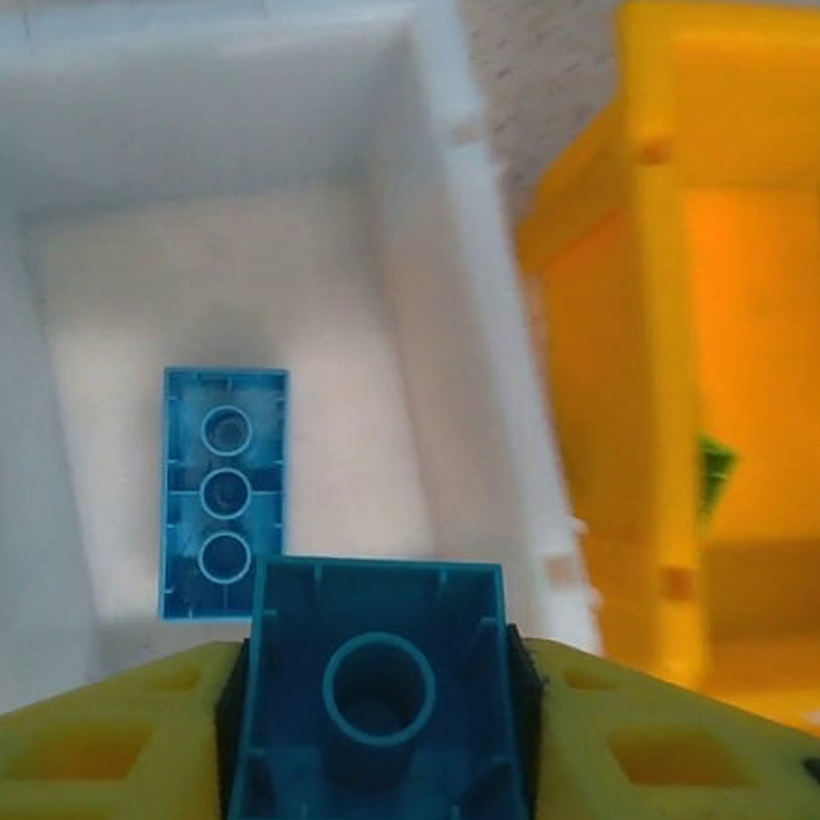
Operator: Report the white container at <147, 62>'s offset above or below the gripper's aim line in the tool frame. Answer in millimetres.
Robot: The up/down offset of the white container at <147, 62> from the tool axis, in the gripper's own frame, is 70 millimetres up.
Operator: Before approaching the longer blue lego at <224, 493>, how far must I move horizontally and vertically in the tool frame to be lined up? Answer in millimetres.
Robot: The in-plane displacement from the gripper axis to the longer blue lego at <224, 493> amounts to 39 millimetres left and 28 millimetres down.
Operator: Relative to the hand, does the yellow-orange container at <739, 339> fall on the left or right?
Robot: To grasp the yellow-orange container at <739, 339>, the jaws have to slide right.
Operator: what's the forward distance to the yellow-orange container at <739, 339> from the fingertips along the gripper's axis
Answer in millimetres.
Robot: The along-axis distance from the fingertips to the yellow-orange container at <739, 339> works out to 150 millimetres.
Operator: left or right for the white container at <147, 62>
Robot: To center on the white container at <147, 62>, the arm must translate left.
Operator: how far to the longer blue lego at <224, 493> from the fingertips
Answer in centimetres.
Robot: The longer blue lego at <224, 493> sits 9.8 centimetres from the gripper's fingertips.
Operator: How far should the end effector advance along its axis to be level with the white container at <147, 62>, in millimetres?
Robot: Measured along the approach axis, the fingertips are short of the white container at <147, 62> by 95 millimetres.
